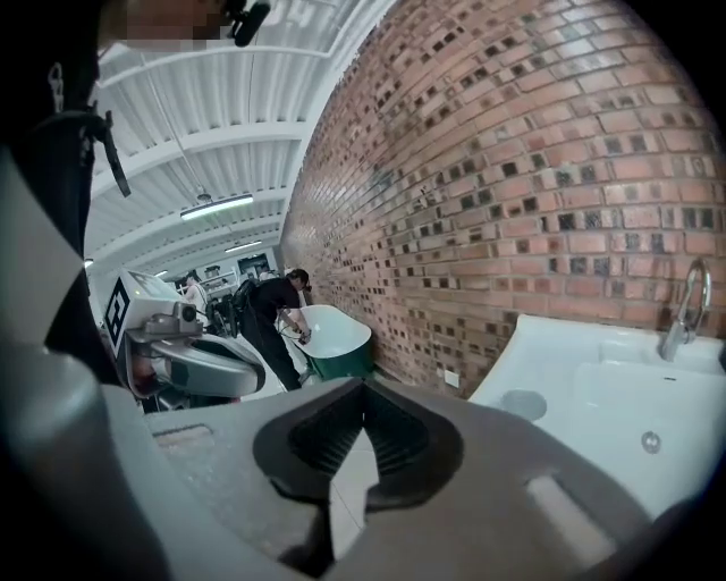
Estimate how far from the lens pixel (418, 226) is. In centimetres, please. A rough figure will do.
76 cm
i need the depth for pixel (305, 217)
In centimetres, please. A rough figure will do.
223 cm
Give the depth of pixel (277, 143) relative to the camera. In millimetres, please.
1794 mm
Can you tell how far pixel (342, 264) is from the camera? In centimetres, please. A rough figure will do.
164 cm
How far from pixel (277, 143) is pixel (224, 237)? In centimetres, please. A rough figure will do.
391 cm
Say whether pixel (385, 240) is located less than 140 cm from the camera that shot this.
yes
